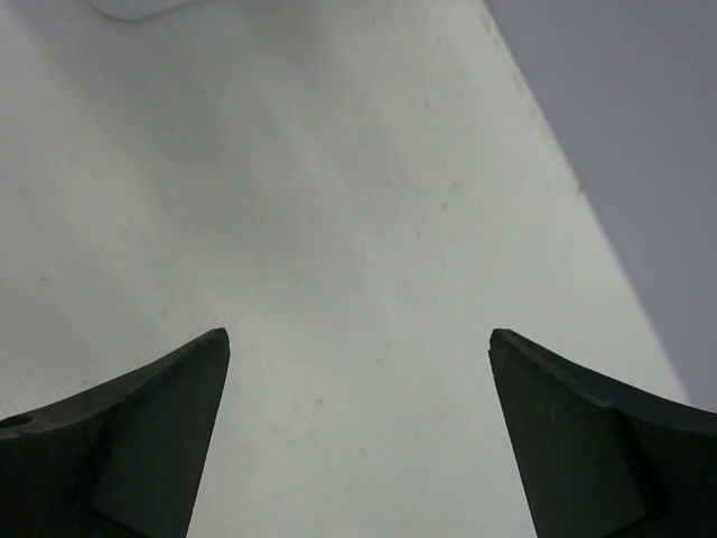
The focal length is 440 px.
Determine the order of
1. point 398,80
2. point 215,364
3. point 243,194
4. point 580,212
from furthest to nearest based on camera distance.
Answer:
point 580,212 > point 398,80 > point 243,194 > point 215,364

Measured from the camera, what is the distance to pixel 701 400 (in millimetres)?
603

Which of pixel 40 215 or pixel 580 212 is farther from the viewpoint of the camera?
pixel 580 212

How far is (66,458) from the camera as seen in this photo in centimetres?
6.8

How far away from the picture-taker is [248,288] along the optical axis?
13.86 inches

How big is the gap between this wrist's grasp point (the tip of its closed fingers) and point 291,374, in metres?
0.226

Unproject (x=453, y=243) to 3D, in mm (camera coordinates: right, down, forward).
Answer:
(90, -28, 444)

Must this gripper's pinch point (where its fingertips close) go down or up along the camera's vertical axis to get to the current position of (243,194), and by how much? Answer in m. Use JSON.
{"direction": "up", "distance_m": 0.087}

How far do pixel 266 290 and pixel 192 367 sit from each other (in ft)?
0.799

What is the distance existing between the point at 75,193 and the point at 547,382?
331 millimetres

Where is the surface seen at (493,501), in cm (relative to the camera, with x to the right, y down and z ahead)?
(12.7, 22.5, 42.8)

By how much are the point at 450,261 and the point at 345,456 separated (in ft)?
0.680

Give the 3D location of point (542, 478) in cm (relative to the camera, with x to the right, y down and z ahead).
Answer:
(4.5, 5.1, 10.9)

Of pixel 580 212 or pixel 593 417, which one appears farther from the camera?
pixel 580 212

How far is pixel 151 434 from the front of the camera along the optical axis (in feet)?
0.312

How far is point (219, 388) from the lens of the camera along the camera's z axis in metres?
0.140

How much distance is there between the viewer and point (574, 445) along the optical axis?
92 mm

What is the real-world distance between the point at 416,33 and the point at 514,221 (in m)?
0.225

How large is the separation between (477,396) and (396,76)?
0.328 meters

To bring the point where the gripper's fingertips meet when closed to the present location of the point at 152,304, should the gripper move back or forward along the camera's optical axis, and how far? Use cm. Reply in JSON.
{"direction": "forward", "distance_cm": 17.3}

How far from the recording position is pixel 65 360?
29.4 centimetres

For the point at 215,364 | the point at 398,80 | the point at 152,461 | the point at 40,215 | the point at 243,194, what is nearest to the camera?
the point at 152,461

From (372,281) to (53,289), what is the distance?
0.796ft

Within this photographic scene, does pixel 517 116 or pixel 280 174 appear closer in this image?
pixel 280 174

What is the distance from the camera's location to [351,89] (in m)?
0.415

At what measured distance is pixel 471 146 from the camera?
46.9cm

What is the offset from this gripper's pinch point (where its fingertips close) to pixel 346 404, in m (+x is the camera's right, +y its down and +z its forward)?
(-0.013, 0.089, 0.227)
